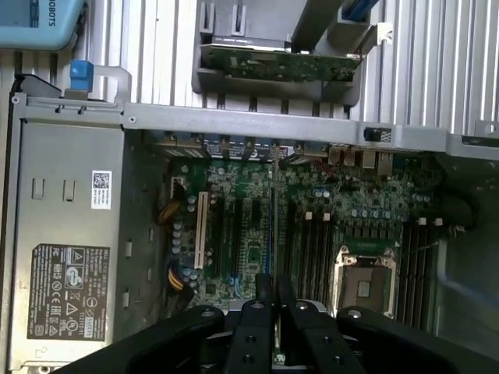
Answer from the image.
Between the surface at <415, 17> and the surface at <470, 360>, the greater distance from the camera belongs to the surface at <415, 17>.
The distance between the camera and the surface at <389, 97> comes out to 15.4 inches.
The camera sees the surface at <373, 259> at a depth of 14.4 inches.
